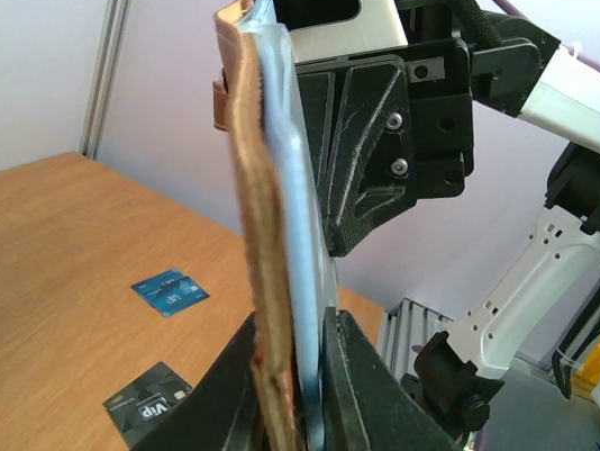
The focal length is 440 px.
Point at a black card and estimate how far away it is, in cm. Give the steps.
Position in the image: (136, 408)
Opposite edges: (116, 425), (181, 378)
Size in pixels = √((181 - 116)² + (425 - 378)²) = 80 px
Actual size ≈ 8.6 cm
Depth = focal length × actual size / size in pixels = 440 × 8.6 / 80 = 47.3 cm
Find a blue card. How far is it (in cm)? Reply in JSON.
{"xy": [169, 292], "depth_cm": 63.5}
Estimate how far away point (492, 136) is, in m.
0.724
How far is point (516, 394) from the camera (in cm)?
69.3
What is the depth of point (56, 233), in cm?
66.6
